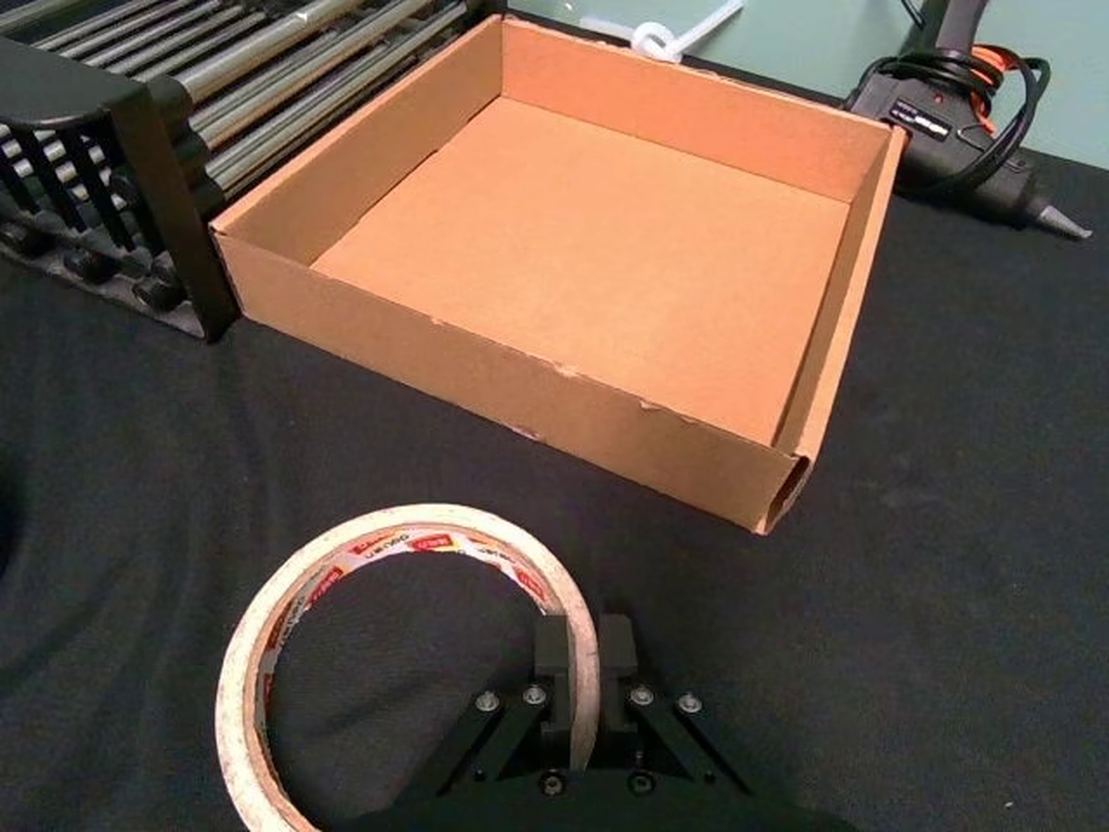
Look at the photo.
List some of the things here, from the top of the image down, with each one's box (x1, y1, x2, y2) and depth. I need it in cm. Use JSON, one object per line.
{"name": "white plastic hook", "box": [580, 0, 745, 64], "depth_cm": 39.7}
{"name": "metal roller conveyor", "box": [191, 0, 431, 147], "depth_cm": 21.4}
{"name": "metal roller conveyor", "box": [81, 0, 222, 68], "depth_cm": 36.4}
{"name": "metal roller conveyor", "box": [177, 0, 360, 102], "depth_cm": 20.4}
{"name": "metal roller conveyor", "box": [206, 2, 466, 198], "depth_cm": 22.5}
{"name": "metal roller conveyor", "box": [107, 7, 244, 76], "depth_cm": 35.7}
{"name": "metal roller conveyor", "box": [133, 12, 267, 81], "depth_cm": 34.3}
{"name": "metal roller conveyor", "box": [0, 12, 338, 184], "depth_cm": 27.2}
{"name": "brown cardboard box", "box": [213, 17, 901, 532], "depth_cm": 27.7}
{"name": "metal roller conveyor", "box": [191, 29, 338, 127], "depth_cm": 23.0}

